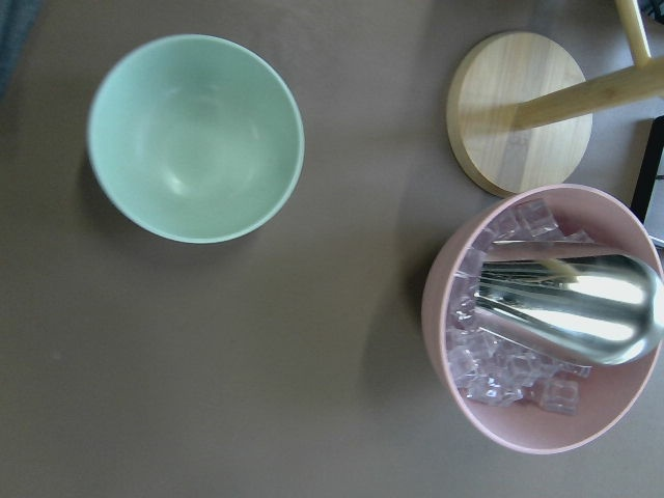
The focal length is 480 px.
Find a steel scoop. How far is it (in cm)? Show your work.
Location: (582, 303)
Opposite edges: (569, 242), (569, 360)
Span in pixels = 360 - 242 = 118 px
Physical span ≈ 9.6 cm
Depth = focal length * physical span / span in pixels = 480 * 9.6 / 118 = 39.1 cm
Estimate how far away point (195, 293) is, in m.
0.374
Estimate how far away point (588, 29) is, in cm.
46.4
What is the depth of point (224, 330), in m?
0.381
